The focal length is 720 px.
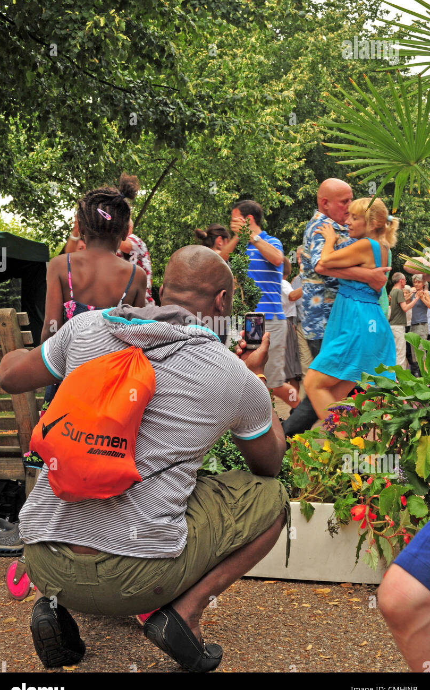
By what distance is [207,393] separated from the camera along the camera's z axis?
2305 mm

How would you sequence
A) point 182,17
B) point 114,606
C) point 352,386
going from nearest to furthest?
point 114,606 < point 352,386 < point 182,17

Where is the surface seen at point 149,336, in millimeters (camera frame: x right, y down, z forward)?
(-209, -26, 2283)

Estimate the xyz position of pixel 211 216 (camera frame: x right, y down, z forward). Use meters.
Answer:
(-0.10, -4.06, 22.83)

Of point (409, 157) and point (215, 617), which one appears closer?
point (215, 617)

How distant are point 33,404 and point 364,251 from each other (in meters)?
2.33

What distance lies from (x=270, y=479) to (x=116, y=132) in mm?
10989

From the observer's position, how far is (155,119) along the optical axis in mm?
10082

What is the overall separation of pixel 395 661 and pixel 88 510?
4.51 ft

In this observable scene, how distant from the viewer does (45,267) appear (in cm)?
1386

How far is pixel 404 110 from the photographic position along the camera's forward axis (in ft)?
11.7

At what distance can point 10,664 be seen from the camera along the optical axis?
271 centimetres

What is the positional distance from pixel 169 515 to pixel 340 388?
2.72m

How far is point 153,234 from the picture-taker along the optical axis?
24.5m

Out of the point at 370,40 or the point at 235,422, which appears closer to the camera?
the point at 235,422

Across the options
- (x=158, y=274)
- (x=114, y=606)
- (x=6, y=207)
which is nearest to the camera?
(x=114, y=606)

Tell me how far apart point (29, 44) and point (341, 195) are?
5576 mm

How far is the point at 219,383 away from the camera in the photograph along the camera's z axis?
2.32 metres

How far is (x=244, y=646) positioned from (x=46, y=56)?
316 inches

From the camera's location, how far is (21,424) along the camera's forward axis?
13.3 ft

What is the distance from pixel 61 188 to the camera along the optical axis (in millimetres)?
19704

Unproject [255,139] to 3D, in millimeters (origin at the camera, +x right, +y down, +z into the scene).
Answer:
(865, -4353, 15283)

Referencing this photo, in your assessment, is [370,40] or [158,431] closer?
[158,431]
